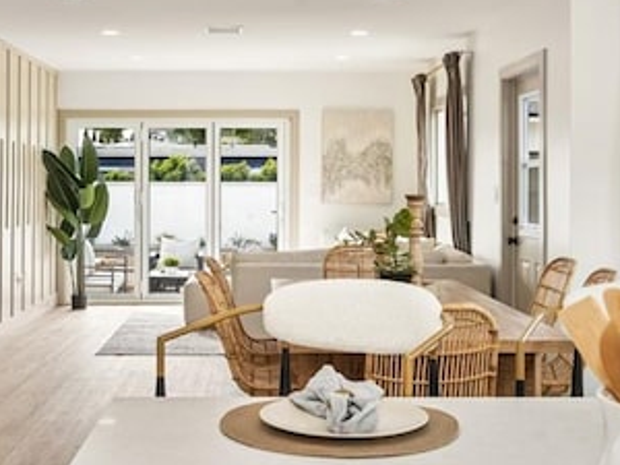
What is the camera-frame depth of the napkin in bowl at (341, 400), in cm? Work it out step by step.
Edge pixels: (291, 393), (376, 427)
Actual size parallel to the image plane ≈ 13.2 cm
Size in pixels = √((376 - 291)² + (427 - 393)²) = 92 px
Focal length ≈ 1010 px
Distance = focal length · actual size / size in pixels = 1010 · 13.2 / 92 = 144.9 cm
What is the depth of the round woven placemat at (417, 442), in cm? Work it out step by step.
Edge pixels: (218, 427), (457, 437)
Actual size parallel to the image plane ≈ 33.5 cm
Size in pixels = √((457 - 218)² + (437 - 427)²) = 239 px
Distance = focal length · actual size / size in pixels = 1010 · 33.5 / 239 = 141.6 cm
